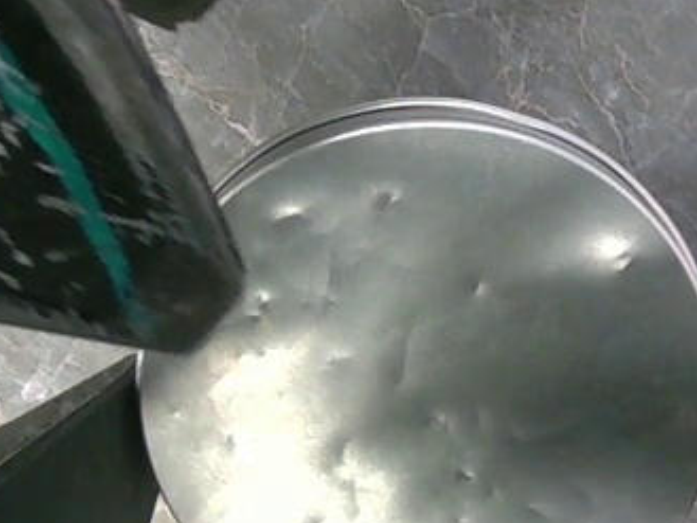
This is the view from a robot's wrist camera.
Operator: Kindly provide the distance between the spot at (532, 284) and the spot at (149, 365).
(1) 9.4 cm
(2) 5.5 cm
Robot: 2
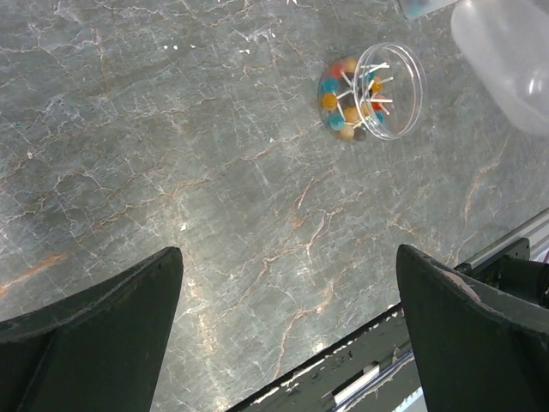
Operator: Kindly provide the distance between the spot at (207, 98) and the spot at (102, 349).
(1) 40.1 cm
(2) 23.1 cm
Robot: 2
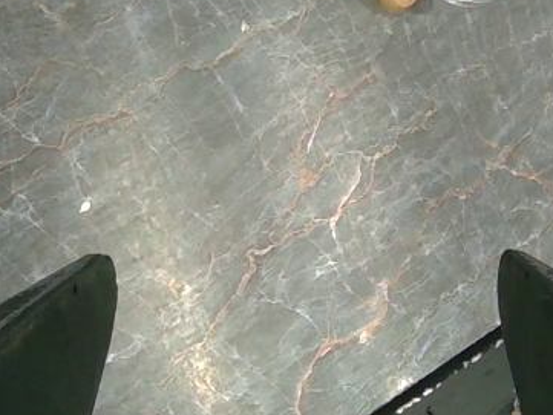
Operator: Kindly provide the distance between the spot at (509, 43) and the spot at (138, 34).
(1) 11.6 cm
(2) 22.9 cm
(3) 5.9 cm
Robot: 2
